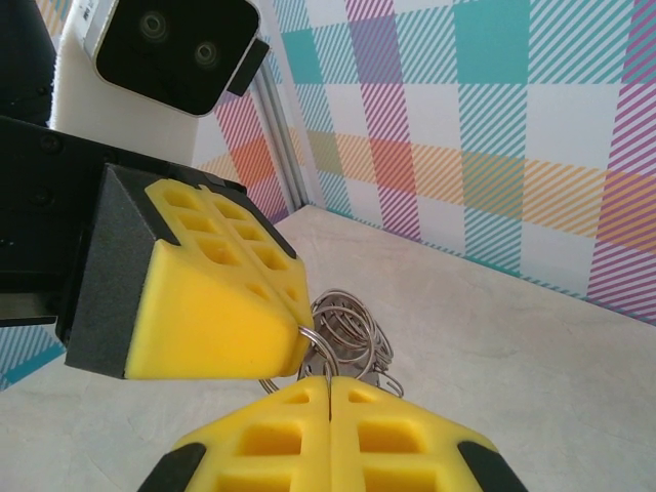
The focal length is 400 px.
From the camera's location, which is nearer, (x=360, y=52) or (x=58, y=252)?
(x=58, y=252)

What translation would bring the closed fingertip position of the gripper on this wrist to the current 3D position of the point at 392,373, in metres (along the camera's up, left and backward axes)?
(-0.113, -0.080, -0.380)

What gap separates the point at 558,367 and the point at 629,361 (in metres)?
0.069

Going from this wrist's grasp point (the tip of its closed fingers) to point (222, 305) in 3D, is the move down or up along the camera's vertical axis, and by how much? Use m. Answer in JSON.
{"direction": "up", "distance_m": 0.022}

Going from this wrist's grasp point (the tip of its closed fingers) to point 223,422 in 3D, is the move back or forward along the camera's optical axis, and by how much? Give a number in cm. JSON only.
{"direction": "back", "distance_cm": 2.2}

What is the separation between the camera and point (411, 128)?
0.593 m

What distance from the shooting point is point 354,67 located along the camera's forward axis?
0.618 meters

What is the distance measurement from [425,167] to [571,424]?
14.92 inches

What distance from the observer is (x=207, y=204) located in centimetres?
12.3

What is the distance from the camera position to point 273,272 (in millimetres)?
112

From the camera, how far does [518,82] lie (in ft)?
1.456

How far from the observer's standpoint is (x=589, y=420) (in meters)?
0.376

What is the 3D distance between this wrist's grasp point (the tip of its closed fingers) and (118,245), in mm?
63

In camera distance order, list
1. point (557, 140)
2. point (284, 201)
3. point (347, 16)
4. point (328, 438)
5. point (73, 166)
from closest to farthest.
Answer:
point (328, 438) < point (73, 166) < point (557, 140) < point (347, 16) < point (284, 201)

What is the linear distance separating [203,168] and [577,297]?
66.1 centimetres

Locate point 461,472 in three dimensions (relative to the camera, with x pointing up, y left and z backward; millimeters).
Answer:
(-32, -20, -56)

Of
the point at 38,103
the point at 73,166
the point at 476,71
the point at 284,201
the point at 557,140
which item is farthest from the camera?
the point at 284,201

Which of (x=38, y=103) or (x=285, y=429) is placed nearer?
(x=285, y=429)

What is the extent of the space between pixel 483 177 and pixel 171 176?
48.7cm

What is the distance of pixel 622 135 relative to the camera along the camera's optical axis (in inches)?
15.50

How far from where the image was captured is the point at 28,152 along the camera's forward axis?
0.105 metres

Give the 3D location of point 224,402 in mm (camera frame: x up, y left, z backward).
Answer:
(-191, 121, -495)

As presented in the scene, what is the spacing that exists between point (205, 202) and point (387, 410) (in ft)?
0.268

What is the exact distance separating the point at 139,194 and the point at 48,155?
31 mm

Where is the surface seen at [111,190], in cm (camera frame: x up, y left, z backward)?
(1.5, 5.4, -10.3)

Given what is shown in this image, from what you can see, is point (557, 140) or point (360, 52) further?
point (360, 52)

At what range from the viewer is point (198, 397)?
51.1 centimetres
